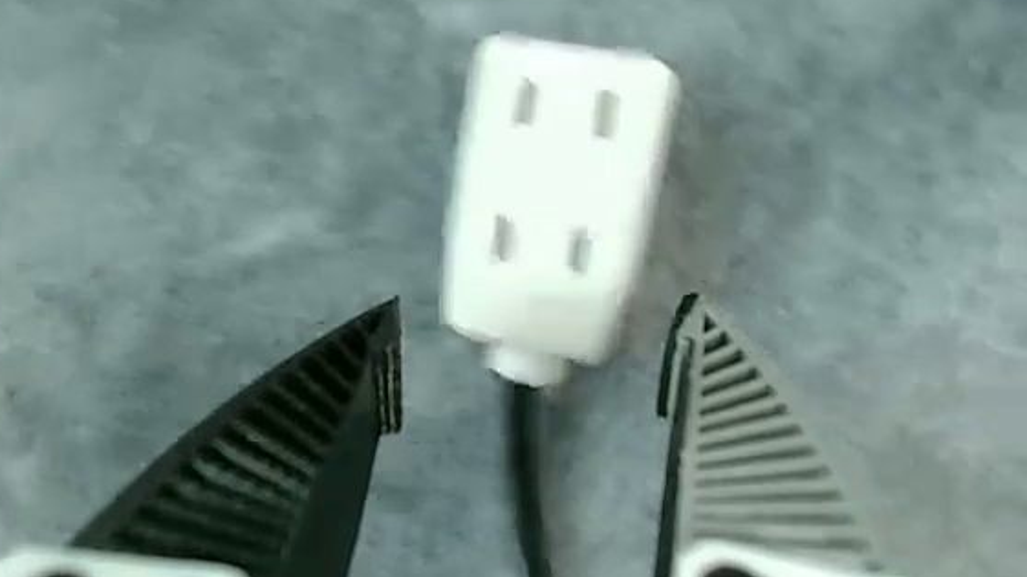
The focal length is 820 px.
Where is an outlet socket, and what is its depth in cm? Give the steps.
Position in the image: (561, 198)
Endpoints: (531, 352), (579, 46)
Size in the image = sqrt((579 - 531)**2 + (352 - 46)**2) = 310 px
True size ~ 4.8 cm
Distance from the camera = focal length * true size / size in the image = 820 * 4.8 / 310 = 12.7 cm
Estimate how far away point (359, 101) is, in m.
0.151
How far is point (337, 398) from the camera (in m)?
0.110
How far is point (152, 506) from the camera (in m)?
0.086
